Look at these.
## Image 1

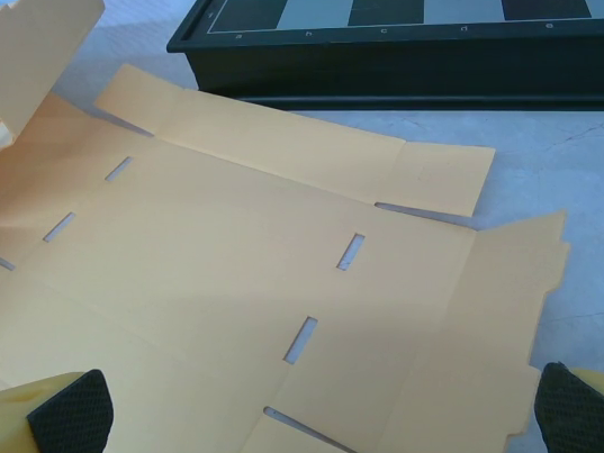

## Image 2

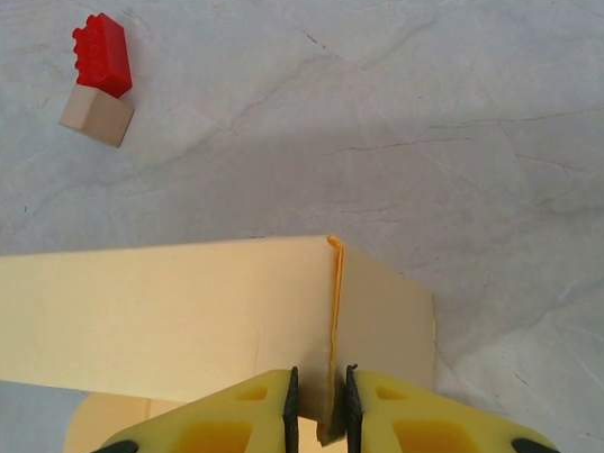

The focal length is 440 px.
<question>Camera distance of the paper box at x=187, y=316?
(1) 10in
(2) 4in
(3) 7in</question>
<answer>2</answer>
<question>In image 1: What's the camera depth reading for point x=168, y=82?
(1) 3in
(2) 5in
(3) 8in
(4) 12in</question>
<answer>4</answer>
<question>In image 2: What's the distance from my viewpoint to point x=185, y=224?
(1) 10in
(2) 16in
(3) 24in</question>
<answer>1</answer>
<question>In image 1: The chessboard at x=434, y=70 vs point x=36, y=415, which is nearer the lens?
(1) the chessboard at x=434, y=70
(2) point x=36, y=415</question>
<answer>2</answer>
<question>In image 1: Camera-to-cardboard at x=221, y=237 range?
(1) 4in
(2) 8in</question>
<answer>2</answer>
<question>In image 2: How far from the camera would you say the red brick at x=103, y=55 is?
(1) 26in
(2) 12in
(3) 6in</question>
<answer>2</answer>
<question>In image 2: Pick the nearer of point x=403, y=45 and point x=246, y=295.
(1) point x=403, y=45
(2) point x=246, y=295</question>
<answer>2</answer>
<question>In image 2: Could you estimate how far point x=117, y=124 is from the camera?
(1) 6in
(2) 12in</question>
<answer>2</answer>
